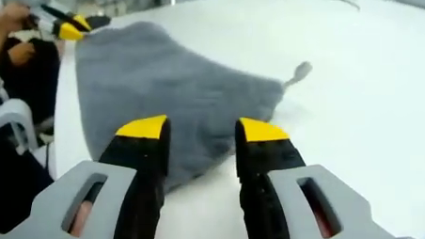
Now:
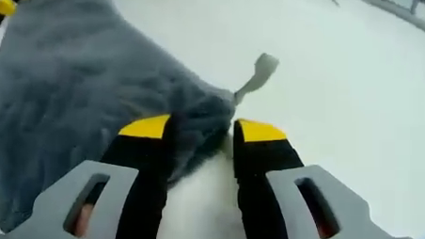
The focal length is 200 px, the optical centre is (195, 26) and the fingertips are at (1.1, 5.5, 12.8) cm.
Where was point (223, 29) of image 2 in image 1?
[263, 45]
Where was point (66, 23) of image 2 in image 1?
[135, 54]
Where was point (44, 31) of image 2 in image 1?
[116, 61]
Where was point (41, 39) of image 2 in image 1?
[116, 68]
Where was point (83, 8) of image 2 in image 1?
[147, 41]
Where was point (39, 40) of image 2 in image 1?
[113, 69]
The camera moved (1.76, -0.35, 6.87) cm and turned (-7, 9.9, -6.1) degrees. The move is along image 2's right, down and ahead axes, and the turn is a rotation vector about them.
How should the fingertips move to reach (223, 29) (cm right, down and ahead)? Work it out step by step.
In image 1: (263, 45)
Lens distortion: small
With the camera's turn undone = (263, 45) rotated by (7, -9.9, 6.1) degrees = (225, 25)
Disparity in y = 25 − 29 = -4 px, too small to triangulate
Depth by eye ≈ 28.6 cm
Right of the camera = (x − centre x) × depth / focal length = (223 − 195) × 28.6 / 200 = 4.0 cm
Down from the camera = (y − centre y) × depth / focal length = (29 − 26) × 28.6 / 200 = 0.4 cm
Offset = (right, down, depth) − fingertips = (4.0, 0.4, 28.6) − (1.1, 5.5, 12.8) = (2.9, -5.1, 15.8) cm
If I closed now, would that point be between the fingertips? no
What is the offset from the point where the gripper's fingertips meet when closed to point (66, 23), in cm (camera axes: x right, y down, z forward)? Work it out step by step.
In image 1: (135, 54)
Lens distortion: too large to triangulate
Depth by eye ≈ 19.6 cm
Right of the camera ≈ -14.9 cm
Down from the camera ≈ -0.3 cm
Offset = (right, down, depth) − fingertips = (-14.9, -0.3, 19.6) − (1.1, 5.5, 12.8) = (-16.0, -5.8, 6.8) cm
If I closed now, would that point be between the fingertips? no
